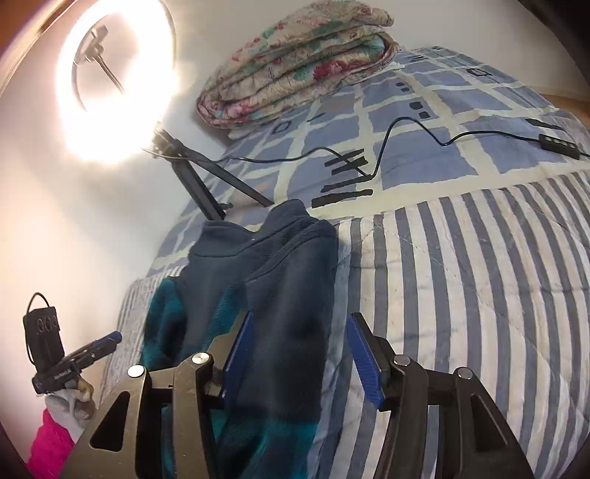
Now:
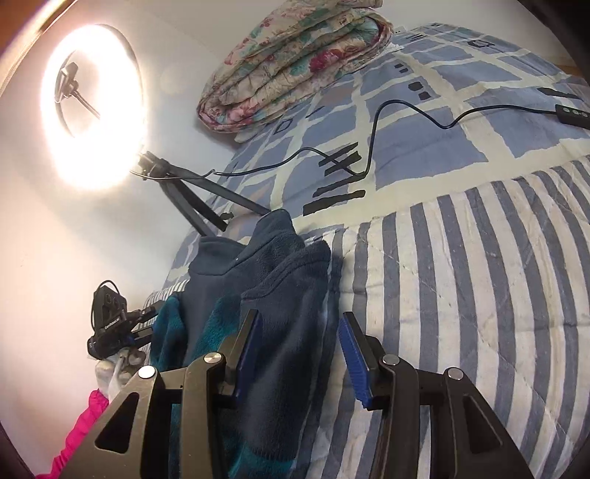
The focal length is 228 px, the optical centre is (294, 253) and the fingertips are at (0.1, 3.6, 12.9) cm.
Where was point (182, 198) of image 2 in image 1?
[193, 179]
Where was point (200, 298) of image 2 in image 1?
[204, 280]
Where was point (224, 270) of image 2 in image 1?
[234, 252]
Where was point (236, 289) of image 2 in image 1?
[250, 269]
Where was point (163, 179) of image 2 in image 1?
[175, 159]
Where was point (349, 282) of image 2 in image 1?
[370, 260]
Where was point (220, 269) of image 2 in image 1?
[228, 251]
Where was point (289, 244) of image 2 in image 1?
[308, 228]
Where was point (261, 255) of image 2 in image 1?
[281, 237]
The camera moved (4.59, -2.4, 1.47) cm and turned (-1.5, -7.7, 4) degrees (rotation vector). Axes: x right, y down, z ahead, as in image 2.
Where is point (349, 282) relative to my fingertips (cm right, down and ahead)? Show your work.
In image 1: (370, 260)
Lens distortion: small
Corrected for the turn = (370, 260) rotated by (1.5, 7.7, -4) degrees = (406, 248)
Shift in x = 406 - 349 = 57 px
Pixels from centre = 406 - 294 = 112 px
Depth = (focal length * move right - pixels from centre * move ahead) / shift = (228 * 4.59 - 112 * 1.47) / 57 = (1046.52 - 164.64) / 57 = 881.88 / 57 = 15.5 cm
Right of the camera = (x - centre x) * depth / focal length = (349 - 294) * 15.5 / 228 = 3.7 cm
Down from the camera = (y - centre y) * depth / focal length = (282 - 253) * 15.5 / 228 = 2.0 cm
Offset = (right, down, depth) - fingertips = (3.7, 2.0, 15.5) - (0.1, 3.6, 12.9) = (3.6, -1.6, 2.6) cm
Between the fingers? no
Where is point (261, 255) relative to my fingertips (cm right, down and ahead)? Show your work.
In image 1: (281, 237)
Lens distortion: small
Corrected for the turn = (281, 237) rotated by (1.5, 7.7, -4) degrees = (310, 231)
Shift in x = 310 - 261 = 49 px
Pixels from centre = 310 - 294 = 16 px
Depth = (focal length * move right - pixels from centre * move ahead) / shift = (228 * 4.59 - 16 * 1.47) / 49 = (1046.52 - 23.52) / 49 = 1023 / 49 = 20.9 cm
Right of the camera = (x - centre x) * depth / focal length = (261 - 294) * 20.9 / 228 = -3.0 cm
Down from the camera = (y - centre y) * depth / focal length = (255 - 253) * 20.9 / 228 = 0.2 cm
Offset = (right, down, depth) - fingertips = (-3.0, 0.2, 20.9) - (0.1, 3.6, 12.9) = (-3.1, -3.4, 8.0) cm
Between the fingers? no
